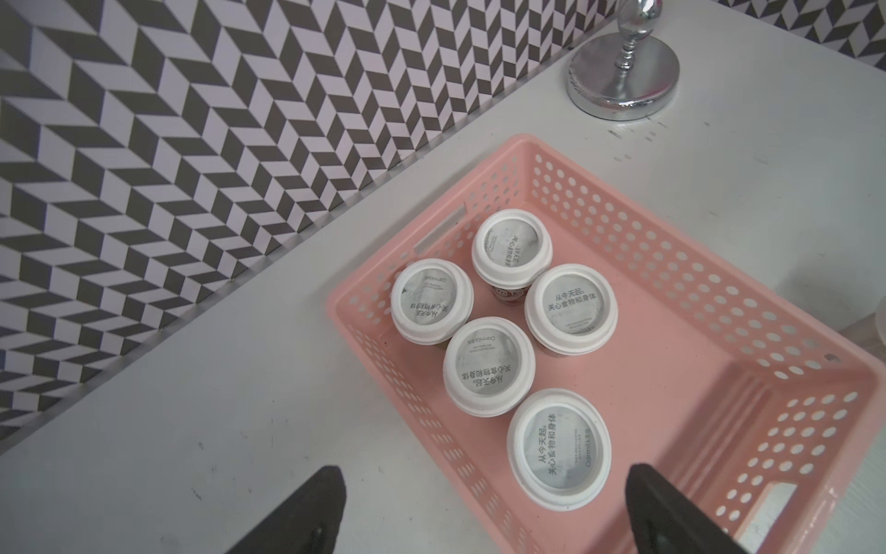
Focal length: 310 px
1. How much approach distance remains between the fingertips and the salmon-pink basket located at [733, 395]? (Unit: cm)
14.6 centimetres
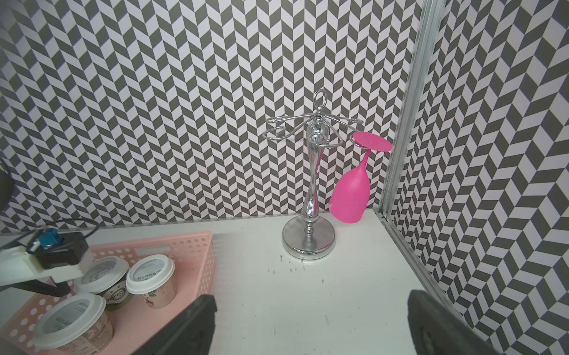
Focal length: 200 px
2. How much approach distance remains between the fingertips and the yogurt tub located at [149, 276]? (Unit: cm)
18.4 centimetres
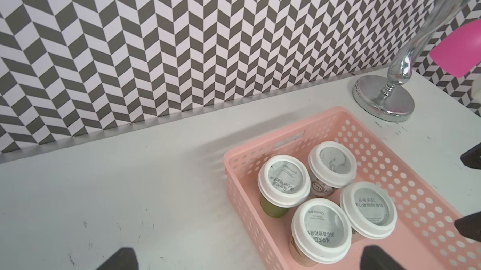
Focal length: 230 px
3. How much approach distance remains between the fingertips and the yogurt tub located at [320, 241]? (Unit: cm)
12.6 centimetres
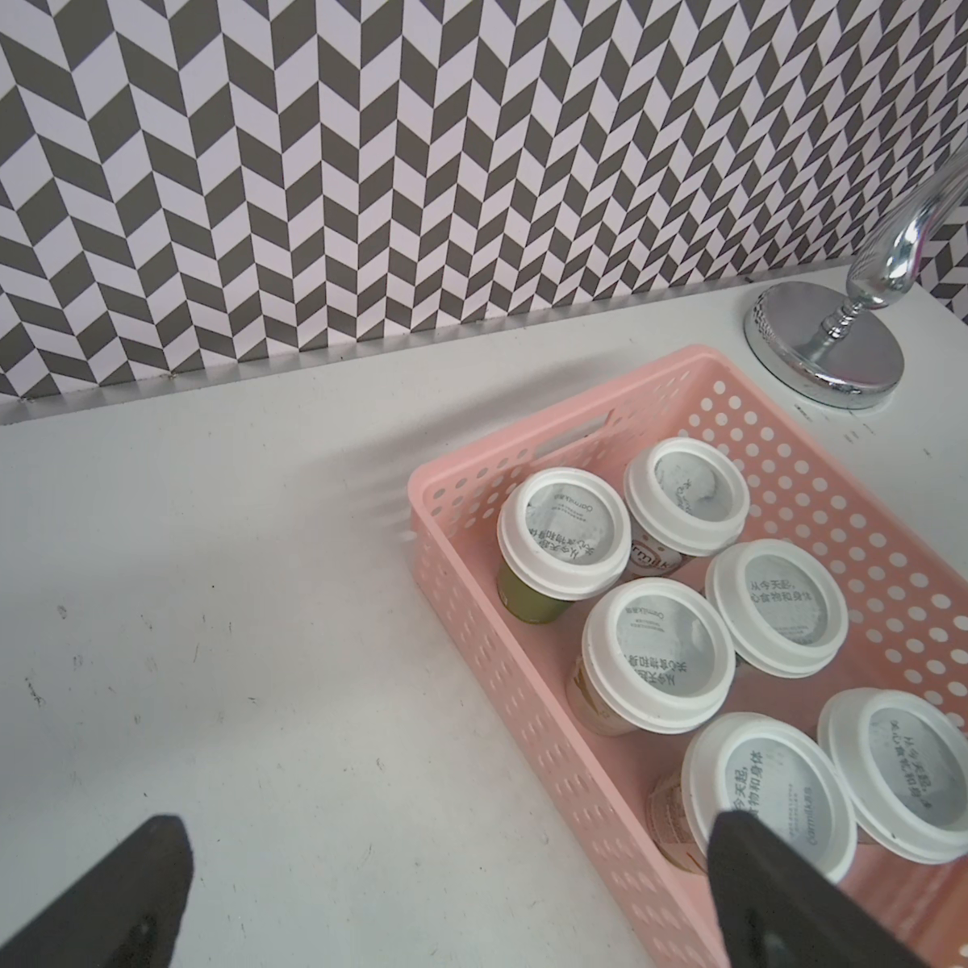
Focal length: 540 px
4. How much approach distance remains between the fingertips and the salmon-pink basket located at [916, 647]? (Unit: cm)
19.4 centimetres
